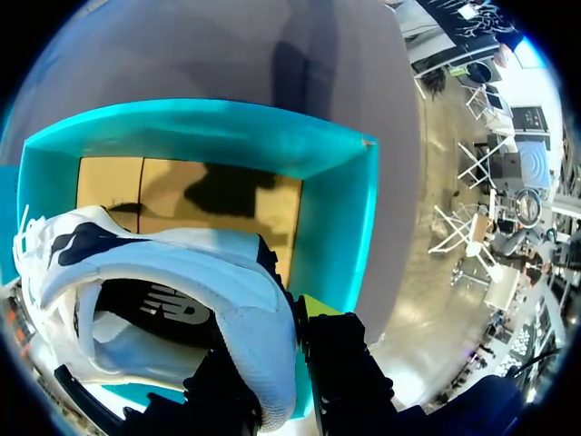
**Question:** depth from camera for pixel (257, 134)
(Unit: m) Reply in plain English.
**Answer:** Around 0.120 m.

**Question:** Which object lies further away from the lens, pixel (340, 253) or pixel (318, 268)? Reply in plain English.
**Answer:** That would be pixel (318, 268).

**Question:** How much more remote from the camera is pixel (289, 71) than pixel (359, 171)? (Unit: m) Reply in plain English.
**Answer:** Close to 0.097 m.

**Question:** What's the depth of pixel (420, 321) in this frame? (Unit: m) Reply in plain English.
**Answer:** Roughly 1.658 m.

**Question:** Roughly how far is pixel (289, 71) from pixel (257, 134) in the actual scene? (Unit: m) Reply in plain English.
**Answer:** The distance is about 0.191 m.

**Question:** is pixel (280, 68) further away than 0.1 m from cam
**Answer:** yes

